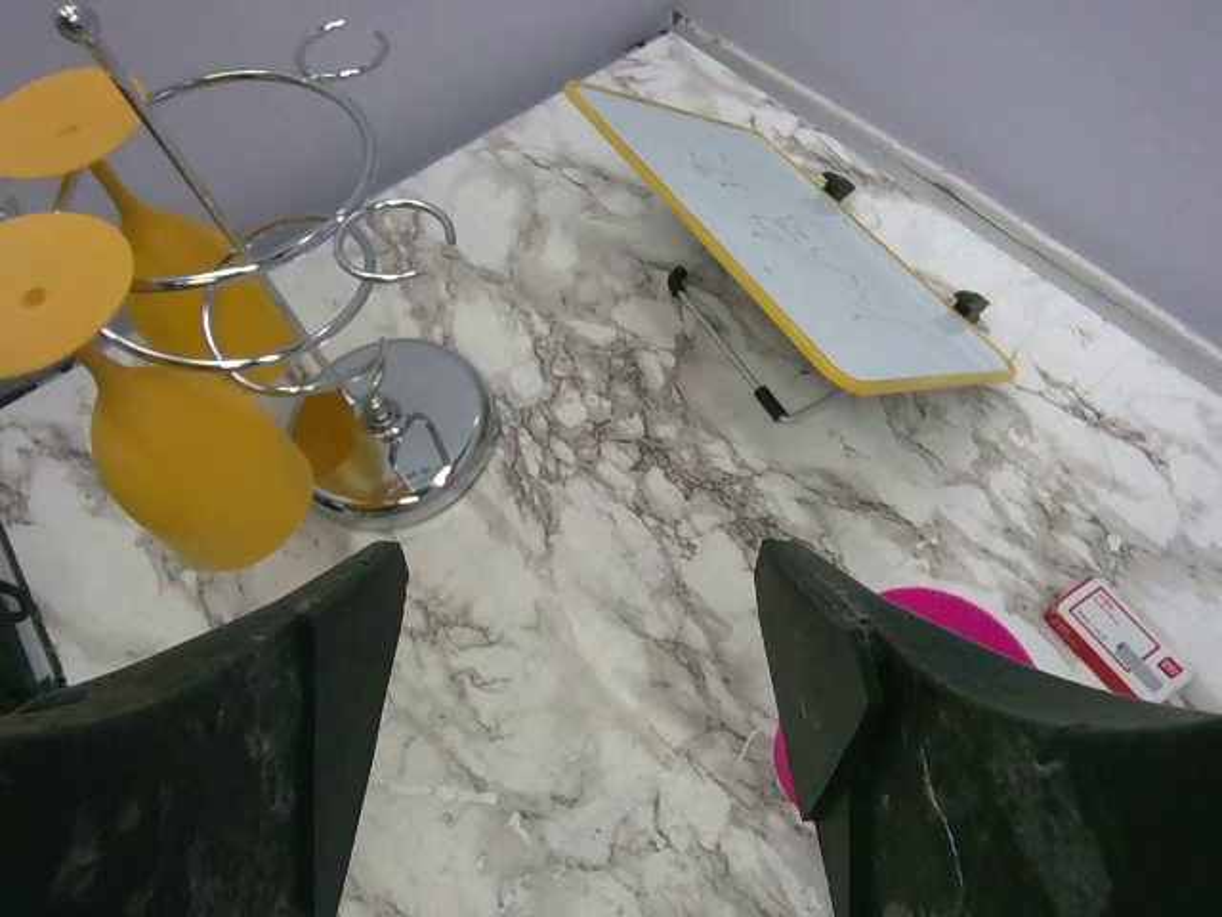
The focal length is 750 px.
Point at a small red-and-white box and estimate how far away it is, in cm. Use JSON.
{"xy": [1117, 640], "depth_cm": 41.9}
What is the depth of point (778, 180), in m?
0.56
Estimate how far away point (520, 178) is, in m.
0.65
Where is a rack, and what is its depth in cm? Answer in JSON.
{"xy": [411, 421], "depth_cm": 51.2}
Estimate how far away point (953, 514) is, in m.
0.48
